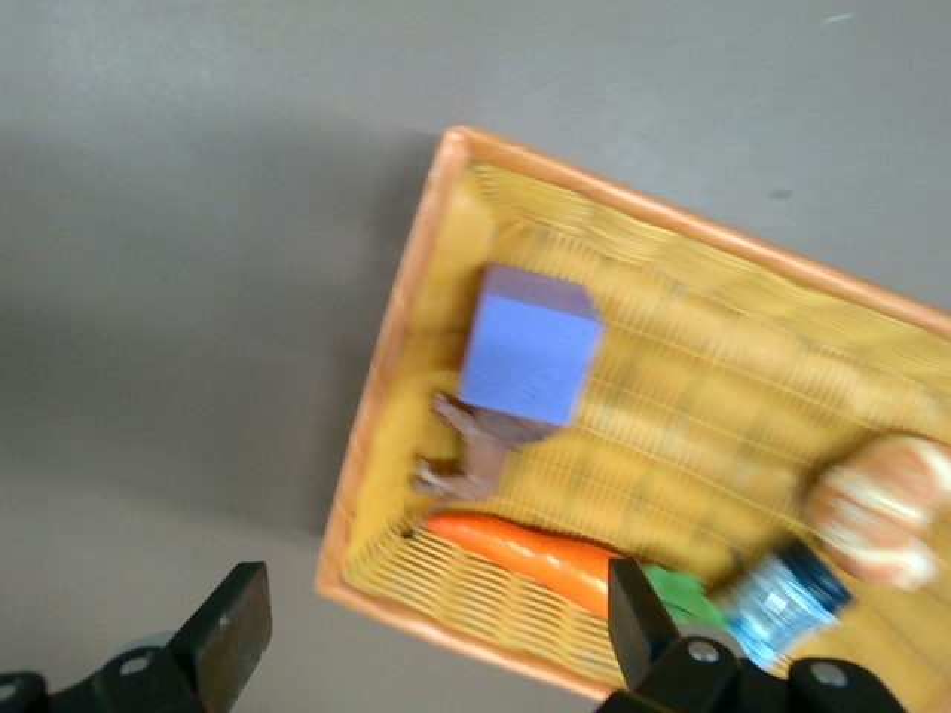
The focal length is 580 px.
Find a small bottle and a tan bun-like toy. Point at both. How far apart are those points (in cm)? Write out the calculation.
Small bottle: at (791, 597), depth ≈ 34.8 cm
Tan bun-like toy: at (872, 505), depth ≈ 32.4 cm
Gap in the image plane ≈ 7.1 cm
Depth gap = 34.8 − 32.4 = 2.4 cm
Straight-line distance = √(gap in the image plane² + depth gap²) = √(7.1² + 2.4²) = 7.5 cm
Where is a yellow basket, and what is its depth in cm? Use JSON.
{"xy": [751, 363], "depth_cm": 34.6}
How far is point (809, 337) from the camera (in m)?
0.336
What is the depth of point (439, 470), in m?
0.366
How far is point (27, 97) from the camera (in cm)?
34.1
